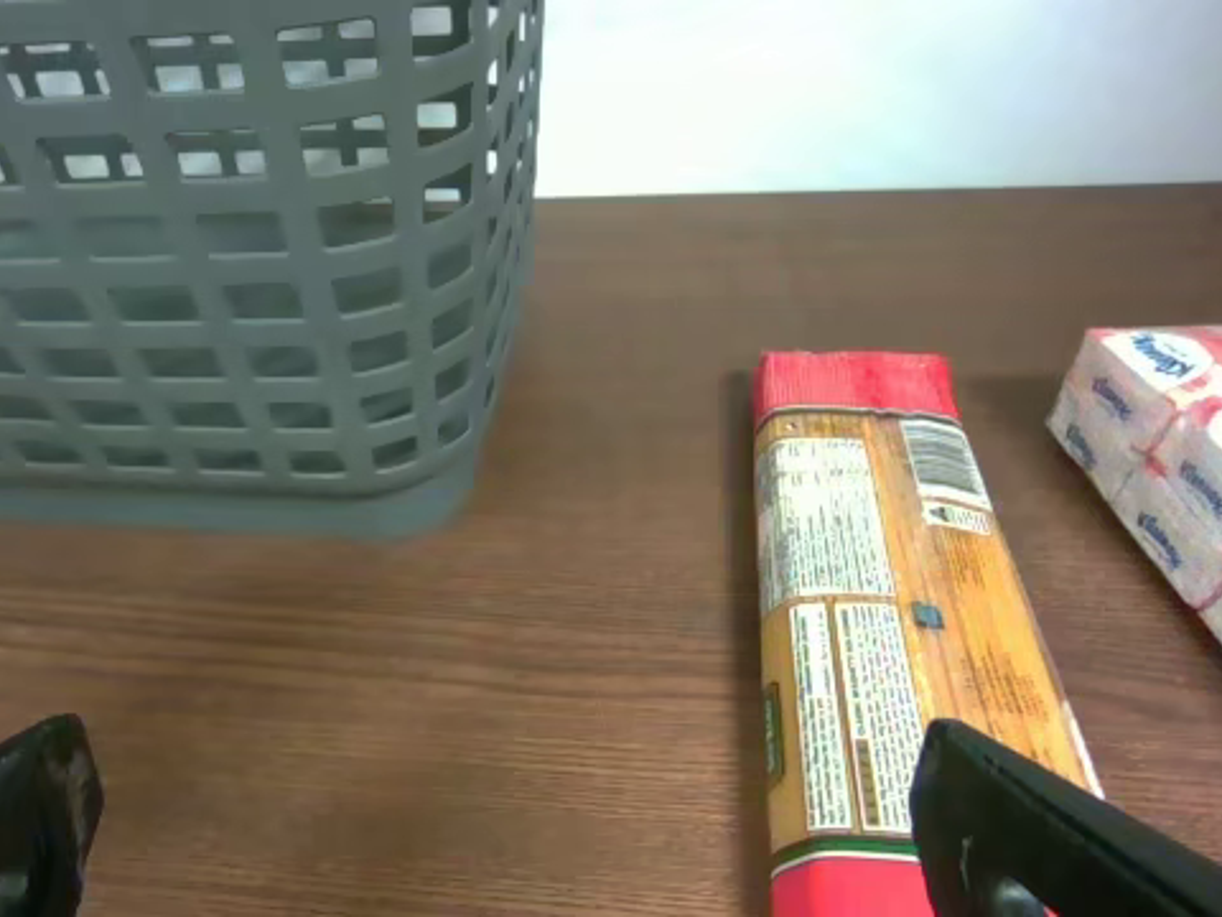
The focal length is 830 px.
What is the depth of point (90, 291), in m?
0.247
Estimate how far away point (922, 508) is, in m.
0.290
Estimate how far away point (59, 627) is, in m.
0.316
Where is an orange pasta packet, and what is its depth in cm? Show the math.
Pixel: (897, 638)
Opposite edges: (760, 637), (1038, 626)
Apparent size = √((1038 − 760)² + (637 − 626)²) = 278 px
Real size ≈ 8.5 cm
Distance = focal length × real size / apparent size = 830 × 8.5 / 278 = 25.4 cm
